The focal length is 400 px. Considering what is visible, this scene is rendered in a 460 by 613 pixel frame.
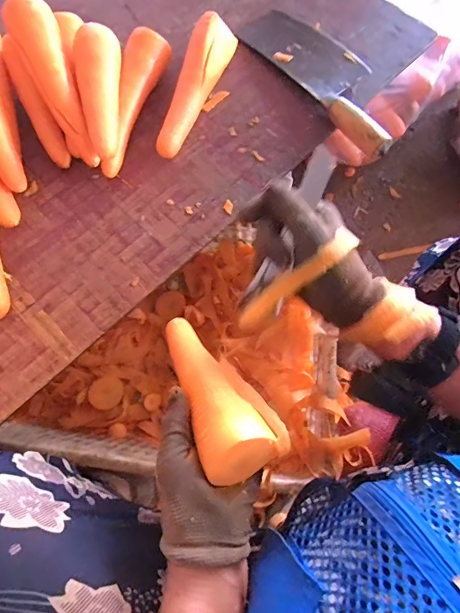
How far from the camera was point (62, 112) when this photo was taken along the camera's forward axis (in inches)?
17.37

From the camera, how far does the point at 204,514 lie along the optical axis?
308mm

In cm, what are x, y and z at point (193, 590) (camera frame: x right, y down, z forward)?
(-2.6, 20.8, 29.4)

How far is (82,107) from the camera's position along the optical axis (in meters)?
0.442

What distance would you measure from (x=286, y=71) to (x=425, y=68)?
0.378 metres

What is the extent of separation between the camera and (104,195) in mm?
477

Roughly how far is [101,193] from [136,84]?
5.51 inches

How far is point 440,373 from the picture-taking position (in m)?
0.337

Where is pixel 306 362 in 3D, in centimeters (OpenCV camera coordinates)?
(10.9, 8.0, 56.5)

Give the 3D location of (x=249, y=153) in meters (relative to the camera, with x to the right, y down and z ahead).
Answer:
(0.024, -0.188, 0.482)

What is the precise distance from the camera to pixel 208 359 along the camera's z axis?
0.397 meters

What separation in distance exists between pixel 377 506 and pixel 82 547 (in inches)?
8.97

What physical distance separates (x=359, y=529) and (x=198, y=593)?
0.126 metres

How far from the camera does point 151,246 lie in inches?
18.14

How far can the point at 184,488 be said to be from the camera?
1.023 feet

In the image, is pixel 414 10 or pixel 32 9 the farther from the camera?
pixel 414 10

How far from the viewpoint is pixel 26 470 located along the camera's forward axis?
1.141 ft

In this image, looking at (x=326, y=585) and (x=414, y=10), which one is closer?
(x=326, y=585)

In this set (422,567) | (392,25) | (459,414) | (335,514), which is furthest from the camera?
(392,25)

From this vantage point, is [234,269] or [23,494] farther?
[234,269]

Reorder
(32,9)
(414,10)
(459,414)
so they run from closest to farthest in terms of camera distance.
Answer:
(459,414) → (32,9) → (414,10)

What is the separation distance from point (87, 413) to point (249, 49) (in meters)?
0.567

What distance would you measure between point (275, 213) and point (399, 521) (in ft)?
0.824
